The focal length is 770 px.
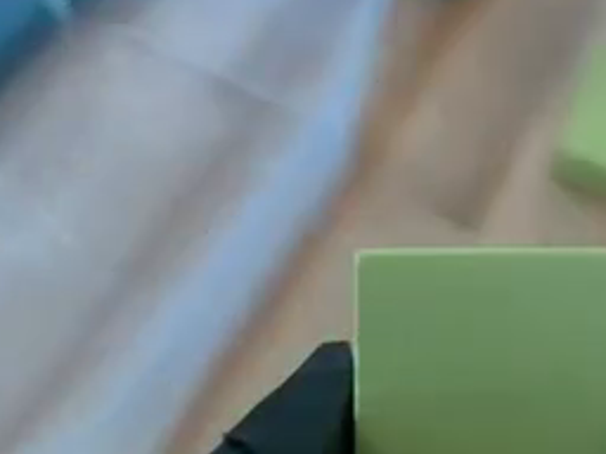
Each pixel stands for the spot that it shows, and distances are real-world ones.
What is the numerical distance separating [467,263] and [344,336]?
15.4 centimetres

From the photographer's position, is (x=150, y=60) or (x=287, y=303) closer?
(x=287, y=303)

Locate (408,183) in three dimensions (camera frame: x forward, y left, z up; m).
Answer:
(0.266, -0.037, 0.015)

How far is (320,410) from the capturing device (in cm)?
8.2

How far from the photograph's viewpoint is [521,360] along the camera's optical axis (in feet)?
0.266

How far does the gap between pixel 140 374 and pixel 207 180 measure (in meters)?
0.072

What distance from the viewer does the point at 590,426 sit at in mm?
79

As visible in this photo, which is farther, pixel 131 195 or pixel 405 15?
pixel 405 15

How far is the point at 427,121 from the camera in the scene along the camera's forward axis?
28.0 centimetres

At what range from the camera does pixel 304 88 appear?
29.0 cm

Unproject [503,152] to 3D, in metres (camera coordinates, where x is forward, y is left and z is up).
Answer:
(0.271, -0.072, 0.027)

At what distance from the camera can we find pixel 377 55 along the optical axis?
29.7 cm

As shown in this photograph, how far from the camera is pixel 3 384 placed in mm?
233

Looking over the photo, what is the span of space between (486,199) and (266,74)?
0.096 metres

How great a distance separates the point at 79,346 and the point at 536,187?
6.20 inches

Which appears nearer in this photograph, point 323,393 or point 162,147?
point 323,393

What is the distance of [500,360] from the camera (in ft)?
0.267
